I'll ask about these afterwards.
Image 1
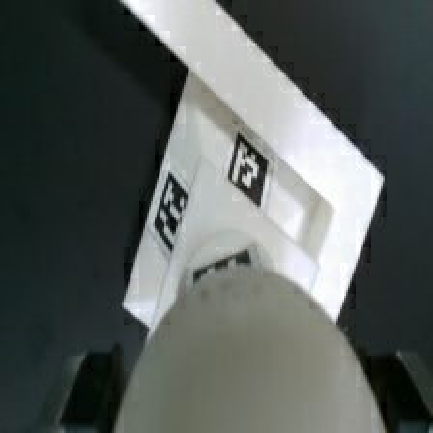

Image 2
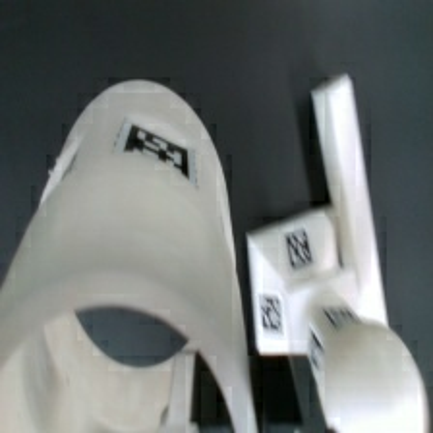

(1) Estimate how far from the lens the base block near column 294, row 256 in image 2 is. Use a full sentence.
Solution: Along the camera's viewing axis, the base block near column 294, row 256 in image 2 is 0.286 m out.
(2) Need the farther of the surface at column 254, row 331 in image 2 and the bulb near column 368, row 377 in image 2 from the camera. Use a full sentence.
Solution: Between the surface at column 254, row 331 in image 2 and the bulb near column 368, row 377 in image 2, the greater distance from the camera belongs to the surface at column 254, row 331 in image 2.
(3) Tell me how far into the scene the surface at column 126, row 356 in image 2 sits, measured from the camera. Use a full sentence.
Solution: Measured from the camera, the surface at column 126, row 356 in image 2 is 0.292 m away.
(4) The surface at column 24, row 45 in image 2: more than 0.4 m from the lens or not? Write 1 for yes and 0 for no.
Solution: 0
